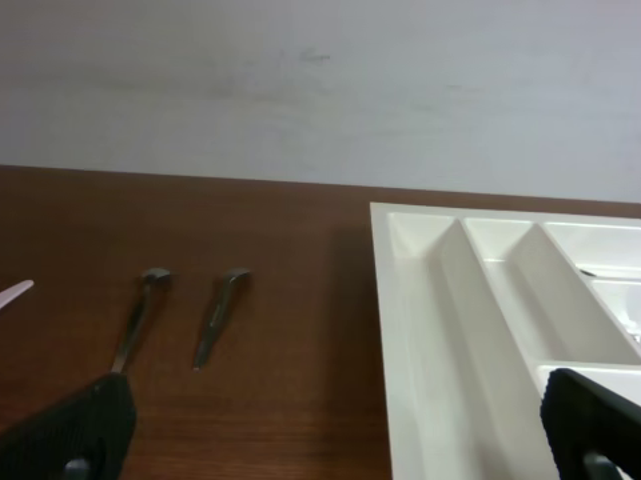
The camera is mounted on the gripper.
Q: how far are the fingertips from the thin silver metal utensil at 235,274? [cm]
The thin silver metal utensil at 235,274 is 34.0 cm away.
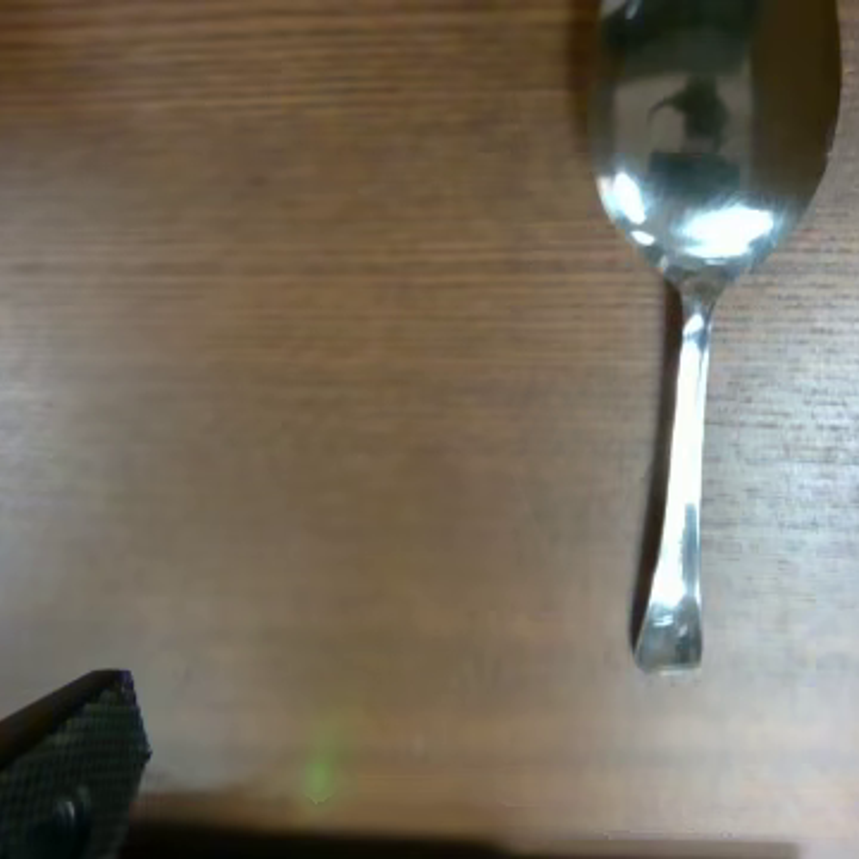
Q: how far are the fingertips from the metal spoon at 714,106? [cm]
The metal spoon at 714,106 is 9.8 cm away.
